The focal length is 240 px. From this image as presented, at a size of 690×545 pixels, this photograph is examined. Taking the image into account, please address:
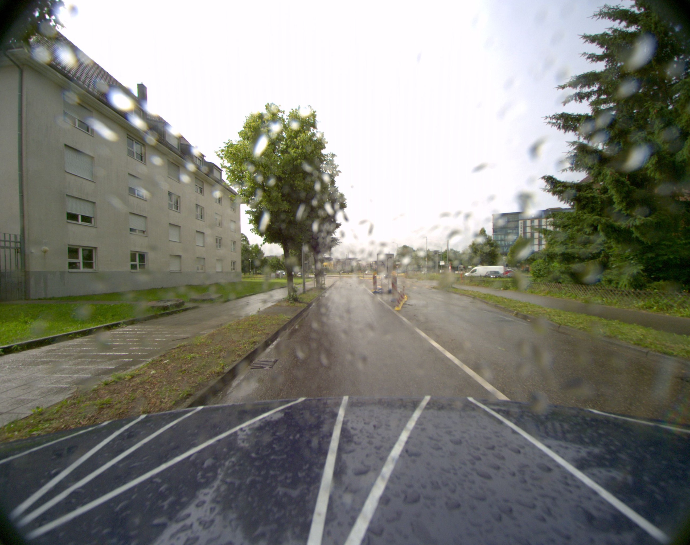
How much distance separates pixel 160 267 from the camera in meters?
19.6

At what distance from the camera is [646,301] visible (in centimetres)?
823

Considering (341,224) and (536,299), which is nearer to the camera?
(536,299)

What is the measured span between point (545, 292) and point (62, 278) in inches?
1030

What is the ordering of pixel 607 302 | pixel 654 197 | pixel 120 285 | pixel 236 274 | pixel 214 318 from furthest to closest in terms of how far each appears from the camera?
pixel 236 274 > pixel 120 285 > pixel 654 197 > pixel 607 302 > pixel 214 318

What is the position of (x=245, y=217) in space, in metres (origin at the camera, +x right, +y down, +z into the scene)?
(-4.32, -2.48, 10.34)

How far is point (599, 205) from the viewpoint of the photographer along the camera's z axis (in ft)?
39.6

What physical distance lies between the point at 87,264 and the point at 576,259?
28.9 metres

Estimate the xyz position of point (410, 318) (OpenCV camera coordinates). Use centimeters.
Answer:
(236, 158, 888)

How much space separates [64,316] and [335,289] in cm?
1718

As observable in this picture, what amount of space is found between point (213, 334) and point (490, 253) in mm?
82376

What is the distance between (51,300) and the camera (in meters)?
12.3

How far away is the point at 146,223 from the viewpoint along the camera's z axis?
18.3 m

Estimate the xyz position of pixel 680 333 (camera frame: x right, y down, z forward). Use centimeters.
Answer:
(814, 142, 589)

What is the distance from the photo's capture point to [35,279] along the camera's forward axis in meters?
11.7

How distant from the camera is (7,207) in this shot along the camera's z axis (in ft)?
37.6

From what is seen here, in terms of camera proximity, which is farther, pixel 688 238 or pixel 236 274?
pixel 236 274

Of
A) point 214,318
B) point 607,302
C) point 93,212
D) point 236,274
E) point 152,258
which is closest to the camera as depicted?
point 214,318

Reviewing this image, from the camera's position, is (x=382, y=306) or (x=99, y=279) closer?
(x=382, y=306)

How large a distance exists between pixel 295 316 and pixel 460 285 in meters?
19.9

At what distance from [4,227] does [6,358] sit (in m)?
13.0

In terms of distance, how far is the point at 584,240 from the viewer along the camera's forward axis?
1323 centimetres

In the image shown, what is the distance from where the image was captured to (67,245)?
1307 cm
